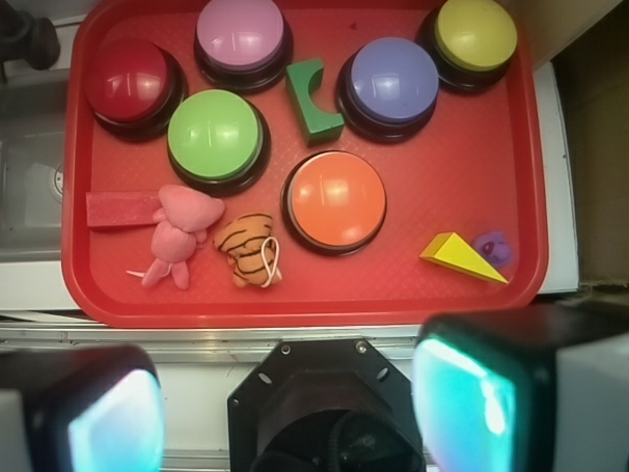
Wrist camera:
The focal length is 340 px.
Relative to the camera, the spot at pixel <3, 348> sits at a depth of 26 cm.
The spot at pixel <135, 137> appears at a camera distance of 28 cm.
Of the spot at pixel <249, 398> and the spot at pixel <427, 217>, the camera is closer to the spot at pixel <249, 398>.
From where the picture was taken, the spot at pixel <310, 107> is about 27 cm away.
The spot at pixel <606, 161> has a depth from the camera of 29 cm.
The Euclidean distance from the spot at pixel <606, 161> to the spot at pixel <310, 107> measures 26 cm.
